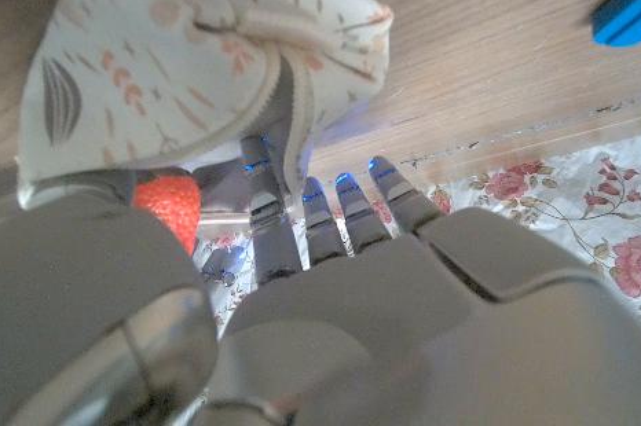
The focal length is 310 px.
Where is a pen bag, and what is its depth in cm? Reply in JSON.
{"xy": [201, 43], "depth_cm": 7.3}
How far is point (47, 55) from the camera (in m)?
0.078
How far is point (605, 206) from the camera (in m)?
0.475
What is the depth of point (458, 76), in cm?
16.4
